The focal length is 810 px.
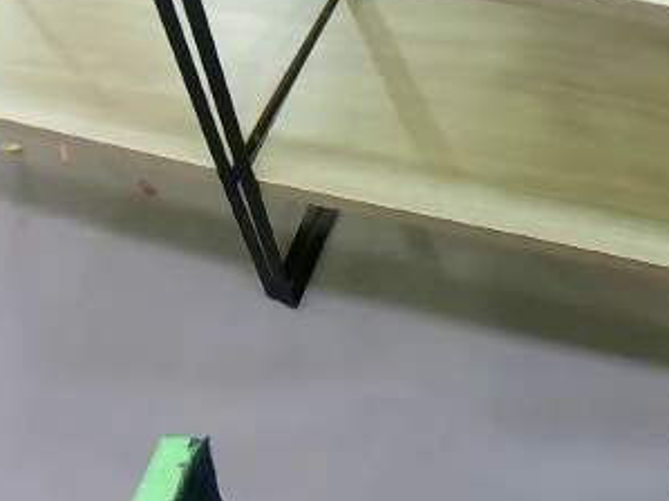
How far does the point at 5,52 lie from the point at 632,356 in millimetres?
538

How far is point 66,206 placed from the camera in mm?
711

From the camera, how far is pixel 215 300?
63.9 centimetres

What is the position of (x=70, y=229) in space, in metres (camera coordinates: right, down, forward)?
(-0.236, -0.018, 0.697)

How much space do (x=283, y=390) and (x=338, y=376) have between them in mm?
43

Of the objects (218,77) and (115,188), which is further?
(115,188)

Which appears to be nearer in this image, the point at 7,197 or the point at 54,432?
the point at 54,432

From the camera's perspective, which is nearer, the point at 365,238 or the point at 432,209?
the point at 432,209

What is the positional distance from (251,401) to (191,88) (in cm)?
25.5

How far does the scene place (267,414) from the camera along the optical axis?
0.584 meters

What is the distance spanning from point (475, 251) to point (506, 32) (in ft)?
0.589

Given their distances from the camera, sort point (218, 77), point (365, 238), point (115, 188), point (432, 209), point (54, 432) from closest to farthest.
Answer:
point (218, 77) < point (432, 209) < point (54, 432) < point (365, 238) < point (115, 188)

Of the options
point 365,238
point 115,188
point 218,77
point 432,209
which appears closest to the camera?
point 218,77

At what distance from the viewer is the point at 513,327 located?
594 millimetres

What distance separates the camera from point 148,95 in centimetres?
54.7

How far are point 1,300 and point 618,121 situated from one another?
0.520 m

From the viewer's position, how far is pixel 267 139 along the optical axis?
50.9cm

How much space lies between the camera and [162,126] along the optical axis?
1.733 ft

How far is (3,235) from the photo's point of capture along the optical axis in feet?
2.304

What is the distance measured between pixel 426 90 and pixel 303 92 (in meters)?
0.081

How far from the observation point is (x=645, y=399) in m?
0.548

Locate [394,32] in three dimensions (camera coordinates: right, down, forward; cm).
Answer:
(4.0, -15.2, 55.0)

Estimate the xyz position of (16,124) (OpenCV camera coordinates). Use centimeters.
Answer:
(-23.2, -9.0, 55.3)
